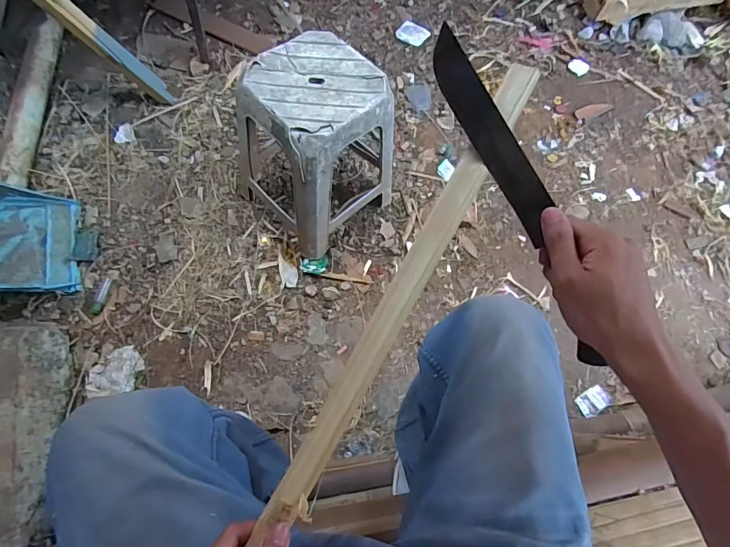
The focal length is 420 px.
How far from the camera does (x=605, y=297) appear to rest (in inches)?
11.68

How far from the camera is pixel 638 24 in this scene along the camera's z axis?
169.4 cm

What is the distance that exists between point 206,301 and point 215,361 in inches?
6.96

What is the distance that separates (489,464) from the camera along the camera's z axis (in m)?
0.410

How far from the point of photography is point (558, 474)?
402mm

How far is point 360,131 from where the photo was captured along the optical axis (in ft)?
3.160

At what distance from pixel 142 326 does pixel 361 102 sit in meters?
0.838

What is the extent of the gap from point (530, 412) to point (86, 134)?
1580 millimetres

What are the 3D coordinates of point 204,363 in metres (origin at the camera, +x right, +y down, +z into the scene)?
(-0.428, 0.241, 1.129)

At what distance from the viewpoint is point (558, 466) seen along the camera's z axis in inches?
15.97

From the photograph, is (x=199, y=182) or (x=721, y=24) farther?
(x=721, y=24)

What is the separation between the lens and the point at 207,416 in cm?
50.2

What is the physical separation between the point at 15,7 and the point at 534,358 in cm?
192.2

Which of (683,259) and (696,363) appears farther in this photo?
(683,259)

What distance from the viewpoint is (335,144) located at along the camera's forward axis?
3.083ft

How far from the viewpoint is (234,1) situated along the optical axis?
1.661 metres

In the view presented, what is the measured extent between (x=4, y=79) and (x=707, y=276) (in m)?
2.366

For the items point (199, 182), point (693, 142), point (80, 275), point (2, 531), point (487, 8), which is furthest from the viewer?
point (487, 8)

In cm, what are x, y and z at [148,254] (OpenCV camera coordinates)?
(-64.0, -5.7, 124.9)

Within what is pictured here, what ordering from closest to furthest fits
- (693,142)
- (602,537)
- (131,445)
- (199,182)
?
(131,445), (602,537), (199,182), (693,142)

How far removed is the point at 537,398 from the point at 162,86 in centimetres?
153.7

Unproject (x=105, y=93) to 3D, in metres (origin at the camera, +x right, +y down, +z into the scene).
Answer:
(-0.893, -0.620, 1.455)

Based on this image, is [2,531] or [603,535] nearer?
[603,535]
